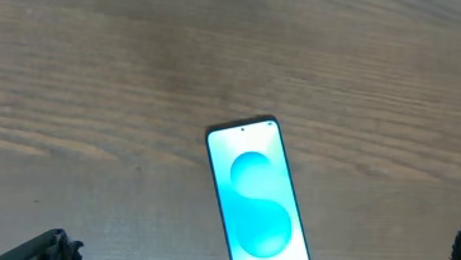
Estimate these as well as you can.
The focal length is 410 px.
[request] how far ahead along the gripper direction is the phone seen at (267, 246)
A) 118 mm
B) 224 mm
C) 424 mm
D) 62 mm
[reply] B)
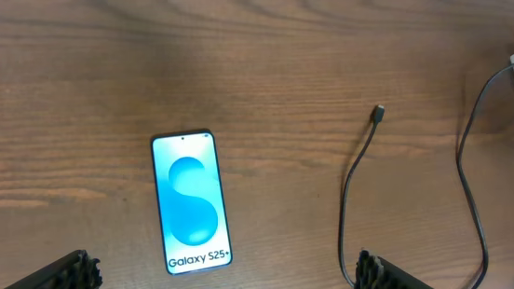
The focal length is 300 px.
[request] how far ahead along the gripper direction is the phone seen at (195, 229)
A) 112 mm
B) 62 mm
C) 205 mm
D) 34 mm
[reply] C)
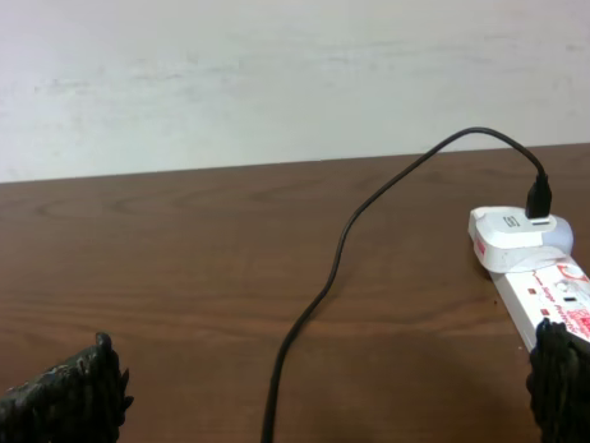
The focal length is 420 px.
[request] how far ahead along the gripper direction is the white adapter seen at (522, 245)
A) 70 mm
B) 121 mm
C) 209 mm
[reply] C)
